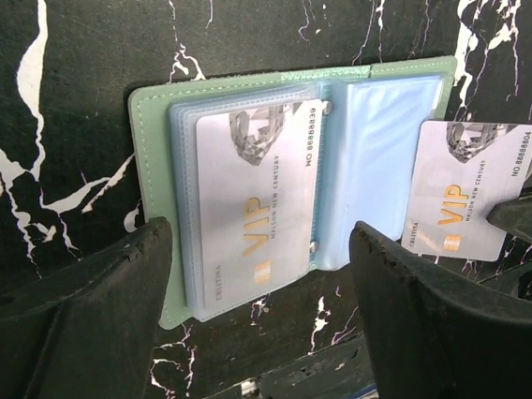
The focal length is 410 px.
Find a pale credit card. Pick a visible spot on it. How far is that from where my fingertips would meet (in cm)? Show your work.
Where the fingertips would meet: pixel (258, 226), depth ≈ 14.9 cm
Pale credit card: pixel (472, 155), depth ≈ 19.9 cm
Forward = object depth - fingertip depth = 19.9 - 14.9 = 5.0 cm
Right of the fingertips ≈ 10.5 cm
Down from the fingertips ≈ -2.9 cm
Straight-line distance = √(forward² + right² + down²) = √(5.0² + 10.5² + (-2.9)²) = 12.0 cm
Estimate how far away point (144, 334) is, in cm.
11.5
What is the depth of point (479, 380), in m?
0.061
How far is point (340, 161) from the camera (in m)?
0.178
